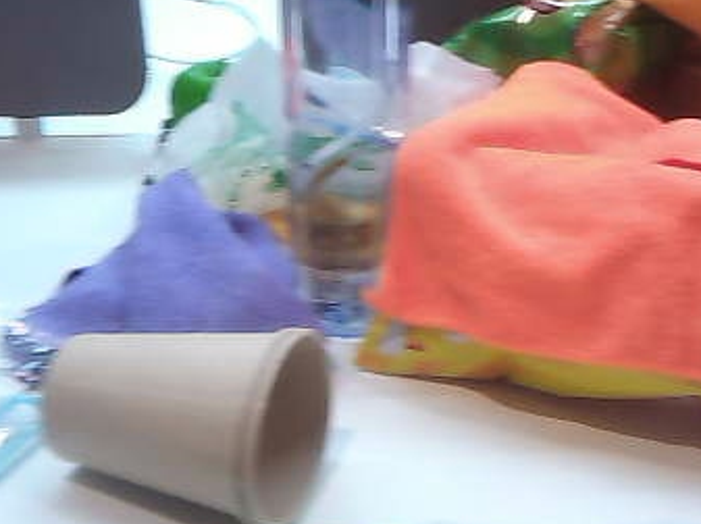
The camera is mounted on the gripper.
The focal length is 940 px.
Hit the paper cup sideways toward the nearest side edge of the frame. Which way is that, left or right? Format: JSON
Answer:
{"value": "left"}
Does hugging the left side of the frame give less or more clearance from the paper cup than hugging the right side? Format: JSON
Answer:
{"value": "less"}
